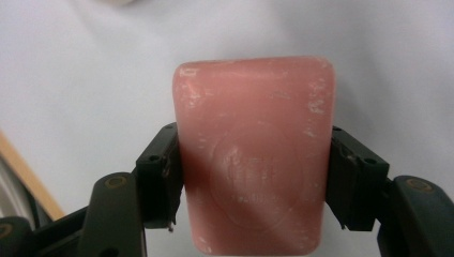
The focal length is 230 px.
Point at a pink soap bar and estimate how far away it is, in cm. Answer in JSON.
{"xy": [254, 104], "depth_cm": 6.3}
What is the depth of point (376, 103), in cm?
12.5
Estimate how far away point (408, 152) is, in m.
0.128
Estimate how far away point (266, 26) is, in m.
0.124
